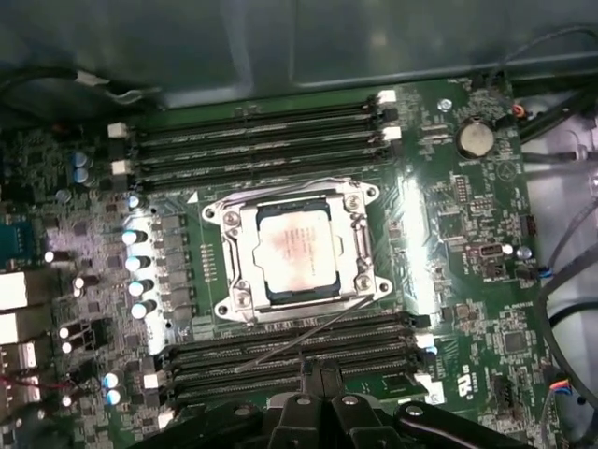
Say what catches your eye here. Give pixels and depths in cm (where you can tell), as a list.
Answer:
- metal-framed socket [360, 245]: 21.4 cm
- thin lever wire [308, 335]
- cpu [297, 251]: 21.0 cm
- green motherboard [458, 235]: 22.3 cm

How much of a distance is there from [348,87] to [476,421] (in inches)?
8.43

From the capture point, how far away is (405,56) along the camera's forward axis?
19.4cm

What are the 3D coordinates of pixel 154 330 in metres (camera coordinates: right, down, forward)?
(-0.083, 0.059, 0.214)

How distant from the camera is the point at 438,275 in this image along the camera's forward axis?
222mm

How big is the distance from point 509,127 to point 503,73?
0.106 ft

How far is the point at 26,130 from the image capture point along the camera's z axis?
0.699 ft

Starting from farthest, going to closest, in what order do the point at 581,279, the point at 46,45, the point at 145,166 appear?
the point at 581,279
the point at 145,166
the point at 46,45

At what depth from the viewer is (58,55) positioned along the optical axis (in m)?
0.153

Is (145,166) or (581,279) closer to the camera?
(145,166)

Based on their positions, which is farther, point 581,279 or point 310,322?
point 581,279

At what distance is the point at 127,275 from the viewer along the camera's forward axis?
0.213 meters

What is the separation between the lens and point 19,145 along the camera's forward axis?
213 mm

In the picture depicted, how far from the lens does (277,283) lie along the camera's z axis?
210 millimetres

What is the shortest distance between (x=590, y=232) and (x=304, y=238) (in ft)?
0.629

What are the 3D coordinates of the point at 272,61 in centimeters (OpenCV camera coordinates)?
(-1.2, -8.3, 18.1)

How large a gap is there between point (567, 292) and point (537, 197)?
0.064m

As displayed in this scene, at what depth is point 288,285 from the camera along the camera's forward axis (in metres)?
0.210
